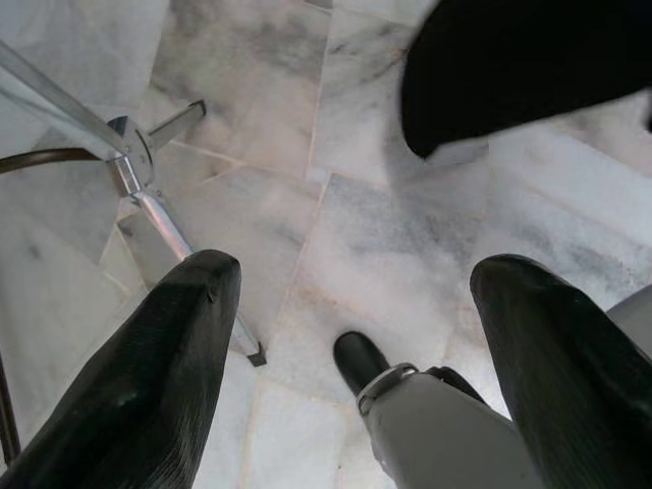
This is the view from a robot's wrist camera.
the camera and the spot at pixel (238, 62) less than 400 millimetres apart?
no
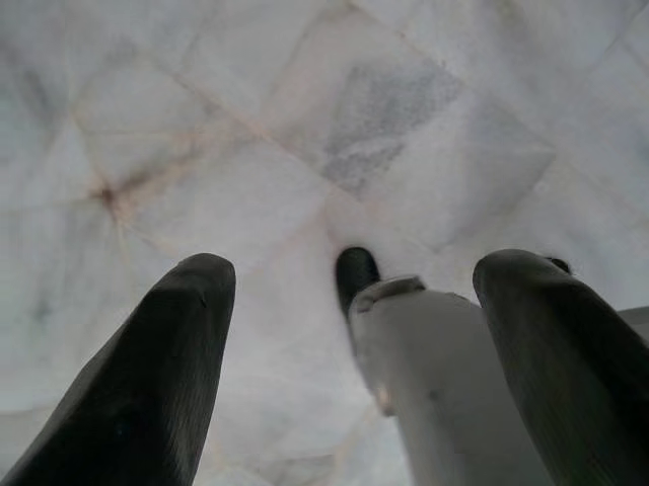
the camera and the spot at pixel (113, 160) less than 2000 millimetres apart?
yes
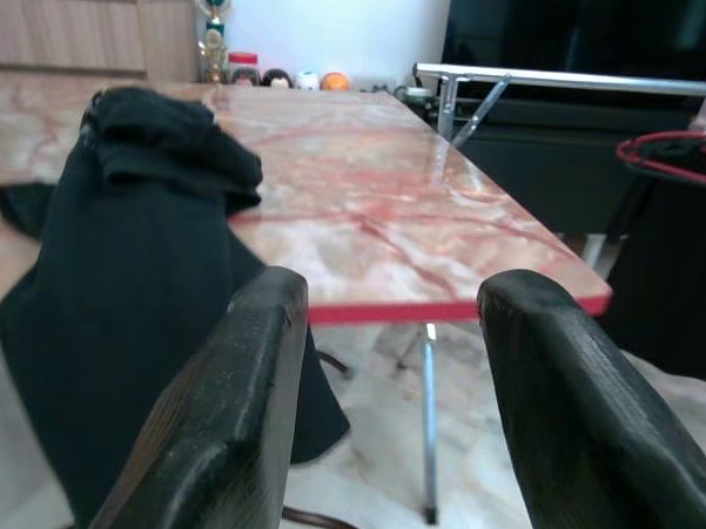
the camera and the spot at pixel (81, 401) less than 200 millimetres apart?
no
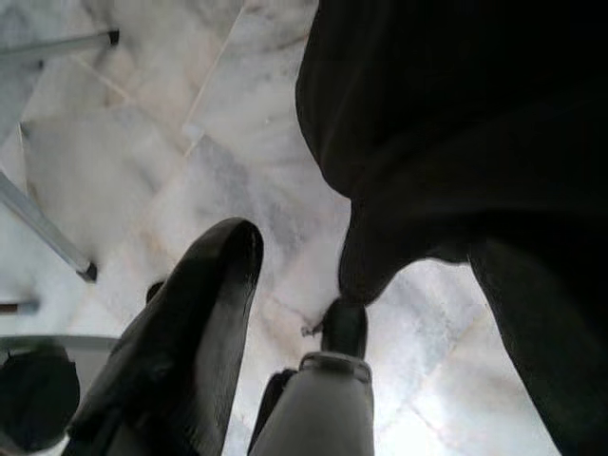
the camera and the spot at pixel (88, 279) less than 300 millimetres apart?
no
